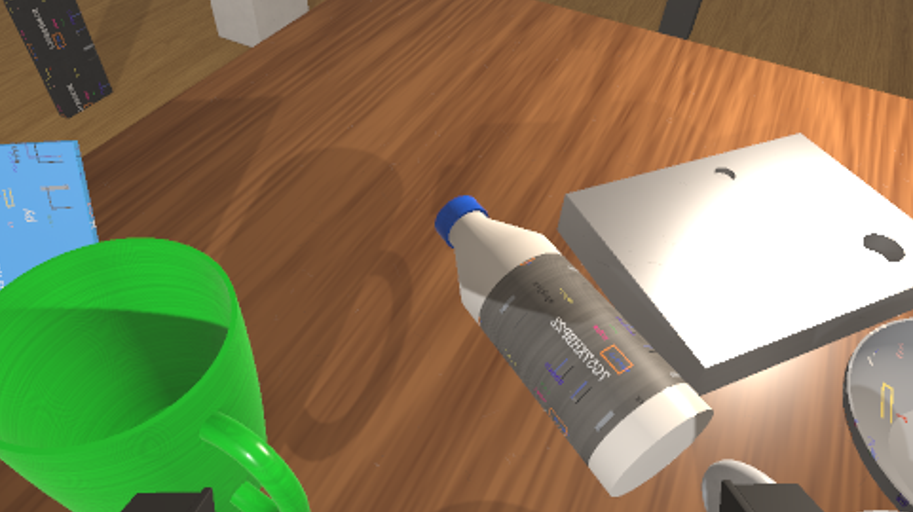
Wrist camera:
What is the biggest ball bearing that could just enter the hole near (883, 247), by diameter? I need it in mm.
24
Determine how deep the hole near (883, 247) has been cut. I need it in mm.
14
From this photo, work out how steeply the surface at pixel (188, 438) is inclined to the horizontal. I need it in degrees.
88
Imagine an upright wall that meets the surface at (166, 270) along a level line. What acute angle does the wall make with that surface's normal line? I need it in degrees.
89
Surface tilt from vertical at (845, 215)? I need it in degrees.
90
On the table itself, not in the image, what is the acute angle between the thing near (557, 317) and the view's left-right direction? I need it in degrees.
59
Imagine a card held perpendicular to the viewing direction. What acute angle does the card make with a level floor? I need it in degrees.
43
